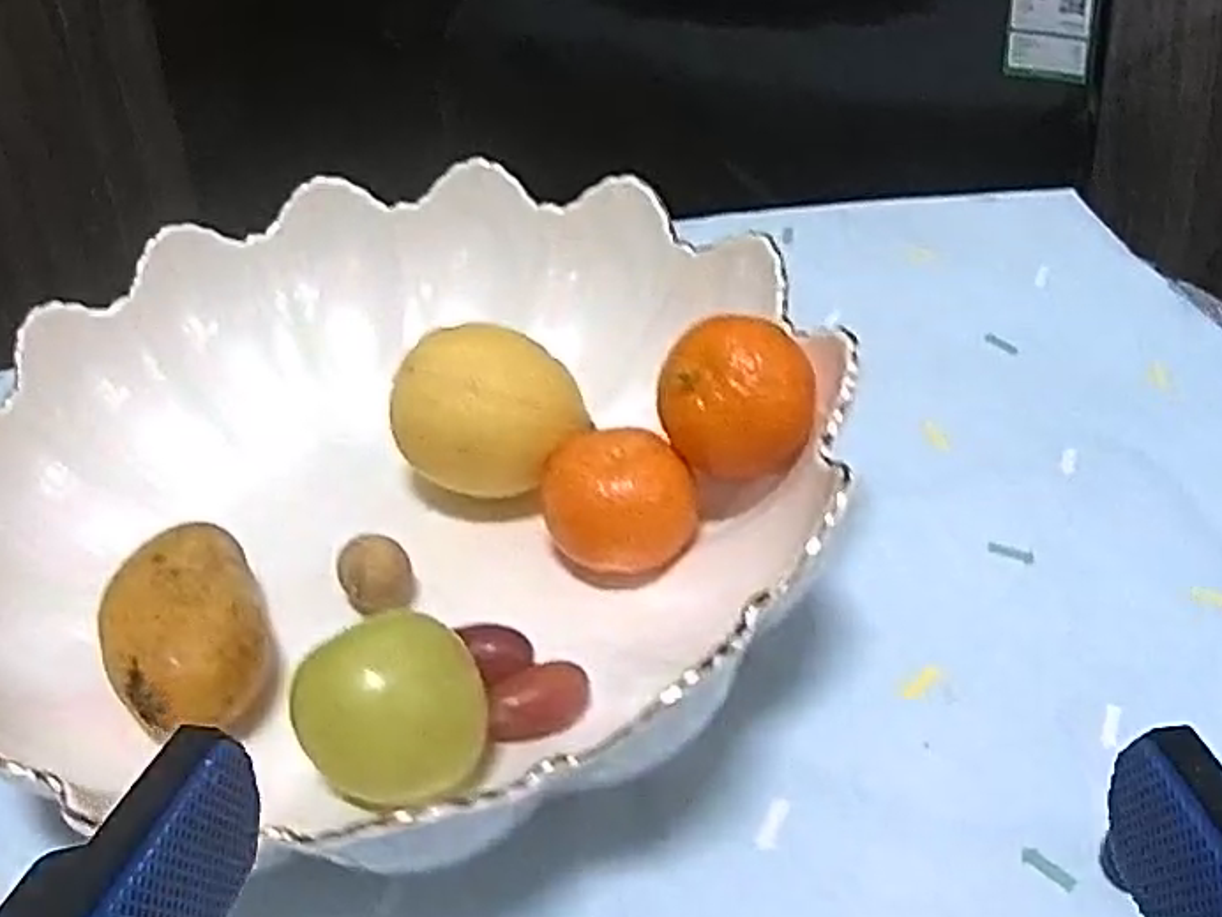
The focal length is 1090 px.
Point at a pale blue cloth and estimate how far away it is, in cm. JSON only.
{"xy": [963, 571], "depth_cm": 31.9}
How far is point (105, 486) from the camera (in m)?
0.33
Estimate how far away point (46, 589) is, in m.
0.29
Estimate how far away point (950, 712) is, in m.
0.28
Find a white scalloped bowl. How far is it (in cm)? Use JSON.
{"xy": [131, 433], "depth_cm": 34.0}
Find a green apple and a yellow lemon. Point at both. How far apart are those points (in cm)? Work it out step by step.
Green apple: at (389, 705), depth ≈ 23.3 cm
Yellow lemon: at (484, 403), depth ≈ 31.1 cm
Offset across the image ≈ 7.0 cm
Depth offset = 31.1 - 23.3 = 7.8 cm
Total distance = sqrt(offset across the image^2 + depth offset^2) = sqrt(7.0^2 + 7.8^2) = 10.5 cm
